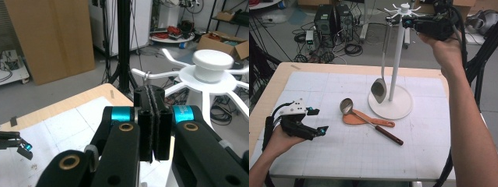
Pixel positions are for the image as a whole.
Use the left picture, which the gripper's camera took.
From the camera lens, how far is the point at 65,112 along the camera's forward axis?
691mm

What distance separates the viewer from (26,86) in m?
1.93

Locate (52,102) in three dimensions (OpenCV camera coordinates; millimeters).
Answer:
(-718, 90, 1714)

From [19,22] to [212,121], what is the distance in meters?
1.99

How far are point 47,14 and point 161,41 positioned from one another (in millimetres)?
1774

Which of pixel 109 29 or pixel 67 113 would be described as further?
pixel 109 29

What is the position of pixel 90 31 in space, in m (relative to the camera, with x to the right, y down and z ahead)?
(-0.393, -0.723, 1.984)

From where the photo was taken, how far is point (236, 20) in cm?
254.5

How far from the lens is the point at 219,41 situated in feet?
7.75

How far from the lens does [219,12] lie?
2.76m

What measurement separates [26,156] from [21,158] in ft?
0.54

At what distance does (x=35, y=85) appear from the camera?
1.96 m

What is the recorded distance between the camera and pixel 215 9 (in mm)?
2959

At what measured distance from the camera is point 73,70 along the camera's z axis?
6.916ft

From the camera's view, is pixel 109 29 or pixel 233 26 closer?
pixel 109 29

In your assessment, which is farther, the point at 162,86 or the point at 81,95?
the point at 162,86

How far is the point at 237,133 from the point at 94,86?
1470 mm
